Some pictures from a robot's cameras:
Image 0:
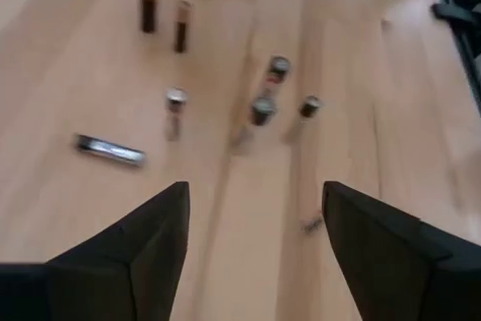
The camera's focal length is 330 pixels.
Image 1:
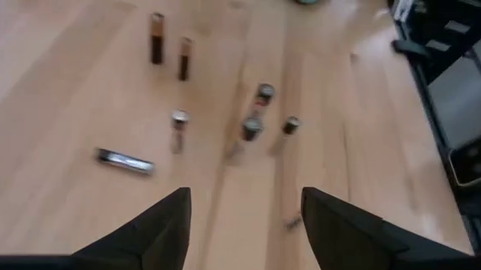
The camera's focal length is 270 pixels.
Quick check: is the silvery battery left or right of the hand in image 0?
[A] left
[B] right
[A] left

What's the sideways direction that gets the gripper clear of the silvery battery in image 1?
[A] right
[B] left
[A] right

